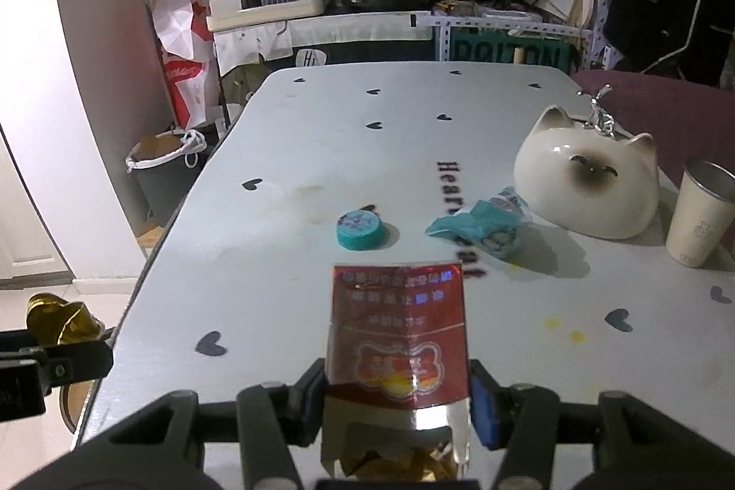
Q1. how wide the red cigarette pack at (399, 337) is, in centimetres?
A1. 4.6 centimetres

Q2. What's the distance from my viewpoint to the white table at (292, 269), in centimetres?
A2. 40.1 centimetres

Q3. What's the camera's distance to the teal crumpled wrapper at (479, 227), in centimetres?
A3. 35.3 centimetres

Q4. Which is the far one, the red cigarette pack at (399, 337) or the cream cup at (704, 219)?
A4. the cream cup

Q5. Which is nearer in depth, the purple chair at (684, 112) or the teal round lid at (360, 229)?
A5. the teal round lid

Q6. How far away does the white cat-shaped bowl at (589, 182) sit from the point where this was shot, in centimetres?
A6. 39.7 centimetres

